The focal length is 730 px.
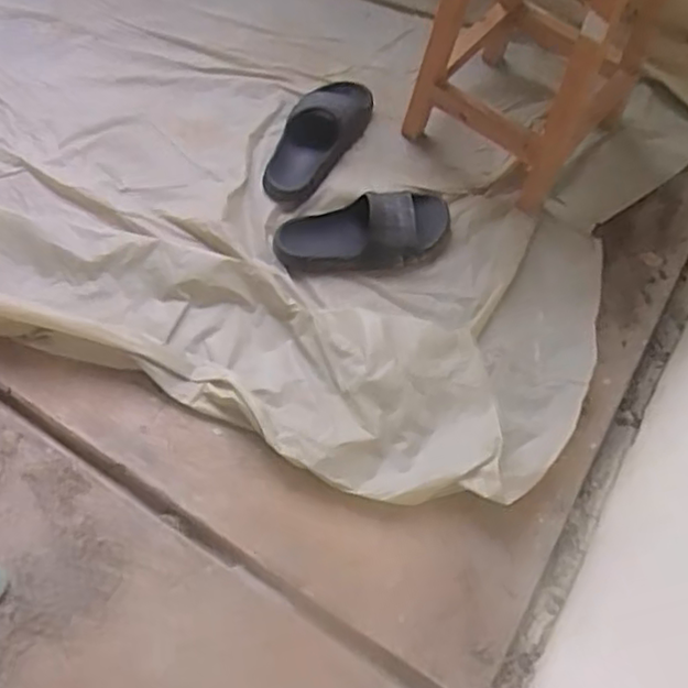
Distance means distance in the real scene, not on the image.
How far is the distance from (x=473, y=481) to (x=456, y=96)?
687 millimetres

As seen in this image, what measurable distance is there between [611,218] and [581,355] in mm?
298

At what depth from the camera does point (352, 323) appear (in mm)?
1190

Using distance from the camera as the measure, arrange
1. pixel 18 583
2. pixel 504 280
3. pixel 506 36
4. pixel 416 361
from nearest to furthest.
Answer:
pixel 18 583, pixel 416 361, pixel 504 280, pixel 506 36

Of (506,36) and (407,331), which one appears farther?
(506,36)

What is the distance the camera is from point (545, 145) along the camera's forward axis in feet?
4.017

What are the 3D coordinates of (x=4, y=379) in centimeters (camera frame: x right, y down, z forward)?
(-55.4, 5.7, 115.9)

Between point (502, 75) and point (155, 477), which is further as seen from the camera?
point (502, 75)

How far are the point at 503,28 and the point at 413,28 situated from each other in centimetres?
20.1

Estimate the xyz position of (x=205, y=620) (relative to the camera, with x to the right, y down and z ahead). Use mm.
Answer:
(-196, 384, 1034)

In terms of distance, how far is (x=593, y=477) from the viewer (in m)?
1.171

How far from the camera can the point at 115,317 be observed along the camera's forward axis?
3.957 feet

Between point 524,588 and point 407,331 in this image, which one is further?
point 407,331

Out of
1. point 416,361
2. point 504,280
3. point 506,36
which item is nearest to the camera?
point 416,361

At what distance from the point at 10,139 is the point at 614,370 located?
118.5 cm

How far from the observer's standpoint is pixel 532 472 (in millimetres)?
1085

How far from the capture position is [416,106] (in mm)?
1343

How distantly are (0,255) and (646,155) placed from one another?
4.012 feet

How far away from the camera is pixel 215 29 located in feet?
5.123

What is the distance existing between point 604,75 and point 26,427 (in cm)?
115.1

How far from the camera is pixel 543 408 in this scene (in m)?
1.178

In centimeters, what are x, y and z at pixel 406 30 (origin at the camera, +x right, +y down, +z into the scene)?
(13.4, -67.7, 155.5)

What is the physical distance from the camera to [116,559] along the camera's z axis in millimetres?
1046
